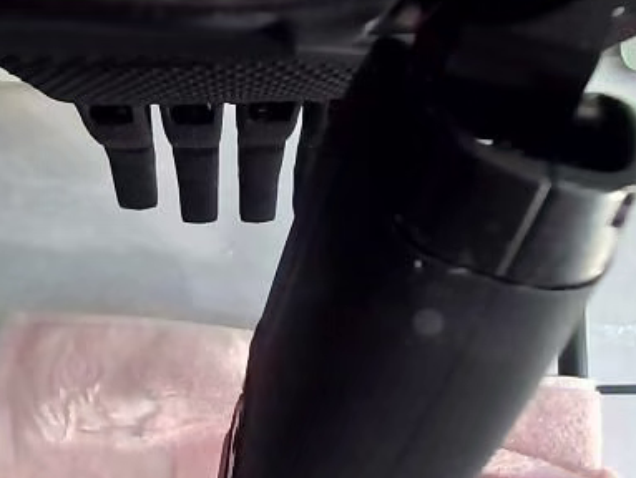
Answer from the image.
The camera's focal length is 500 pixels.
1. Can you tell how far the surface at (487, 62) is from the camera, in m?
0.050 meters.
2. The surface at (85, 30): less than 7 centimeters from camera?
Yes.
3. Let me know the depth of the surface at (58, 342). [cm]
26.9 centimeters.
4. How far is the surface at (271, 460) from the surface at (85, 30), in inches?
2.1 inches.
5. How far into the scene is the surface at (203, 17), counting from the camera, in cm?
5.1 centimeters.
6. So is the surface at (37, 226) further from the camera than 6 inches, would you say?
Yes.
